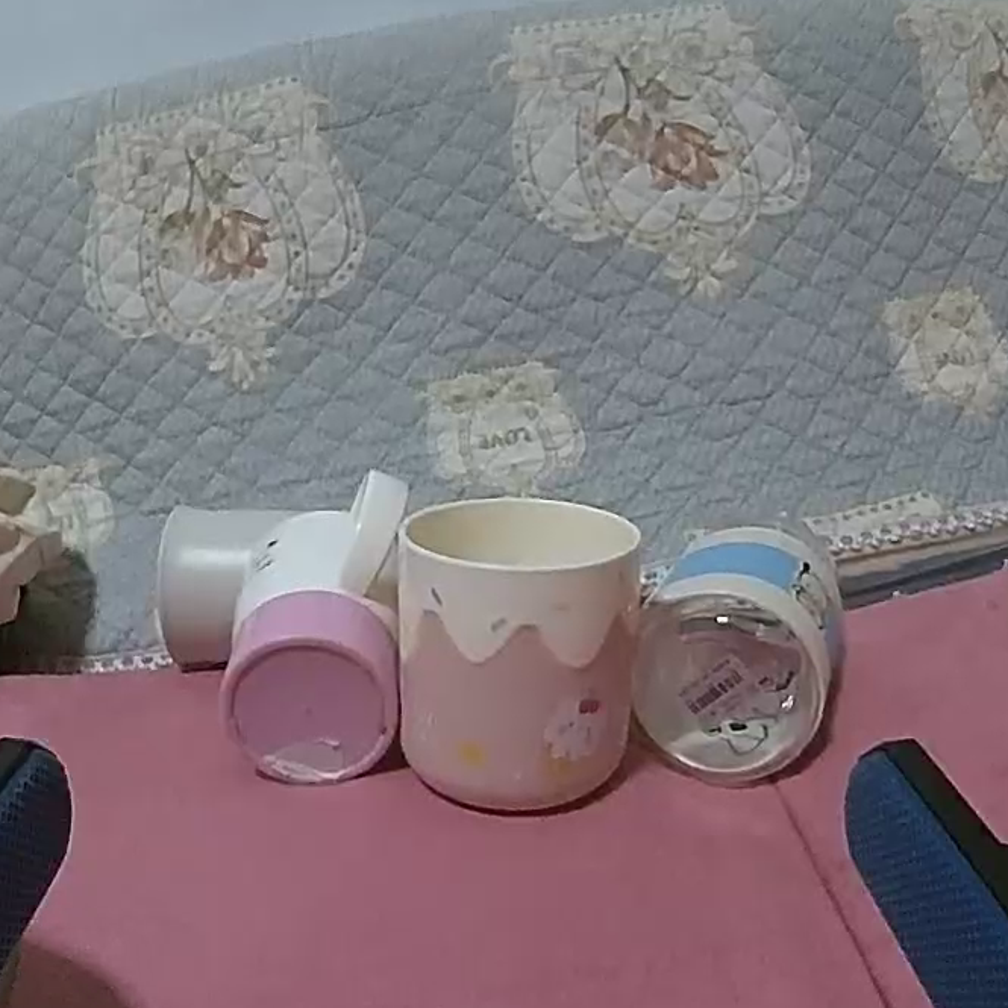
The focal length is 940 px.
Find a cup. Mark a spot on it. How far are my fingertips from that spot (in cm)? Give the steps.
Where the fingertips would meet: pixel (467, 734), depth ≈ 12.9 cm
Cup: pixel (516, 591), depth ≈ 28.3 cm
Forward = object depth - fingertip depth = 28.3 - 12.9 = 15.4 cm
Right of the fingertips ≈ 1.6 cm
Down from the fingertips ≈ -0.1 cm
Distance = √(forward² + right² + down²) = √(15.4² + 1.6² + (-0.1)²) = 15.5 cm
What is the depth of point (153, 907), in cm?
25.8
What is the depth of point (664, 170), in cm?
55.9
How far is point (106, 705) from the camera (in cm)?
40.2
